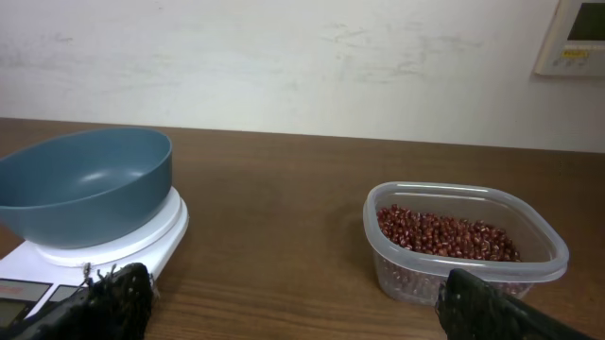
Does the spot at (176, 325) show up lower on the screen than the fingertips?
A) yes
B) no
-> A) yes
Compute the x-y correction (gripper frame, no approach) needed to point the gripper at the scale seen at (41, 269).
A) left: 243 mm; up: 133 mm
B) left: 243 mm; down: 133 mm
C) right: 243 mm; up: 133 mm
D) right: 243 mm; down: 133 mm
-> B) left: 243 mm; down: 133 mm
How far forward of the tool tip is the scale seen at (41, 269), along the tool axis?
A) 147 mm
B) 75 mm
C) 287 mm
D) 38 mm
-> A) 147 mm
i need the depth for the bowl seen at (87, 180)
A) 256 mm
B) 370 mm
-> B) 370 mm
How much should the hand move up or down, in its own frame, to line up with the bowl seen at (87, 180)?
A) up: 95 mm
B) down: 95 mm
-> B) down: 95 mm
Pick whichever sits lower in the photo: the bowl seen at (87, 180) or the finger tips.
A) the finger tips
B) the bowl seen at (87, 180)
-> A) the finger tips
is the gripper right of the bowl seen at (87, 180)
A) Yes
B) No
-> A) Yes
